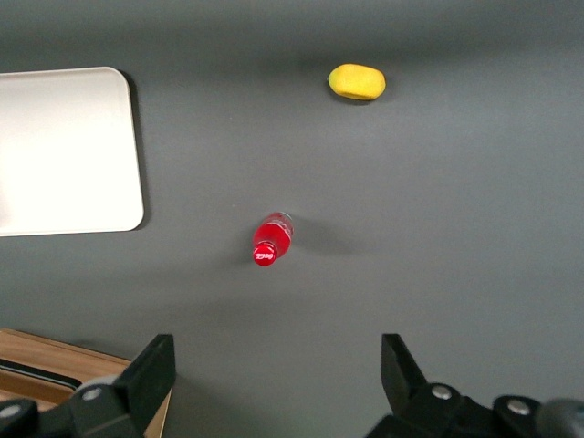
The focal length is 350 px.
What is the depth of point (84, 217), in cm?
61.0
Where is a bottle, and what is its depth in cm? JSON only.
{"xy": [272, 236], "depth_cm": 46.0}
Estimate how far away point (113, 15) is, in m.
0.554
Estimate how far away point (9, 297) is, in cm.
64.0
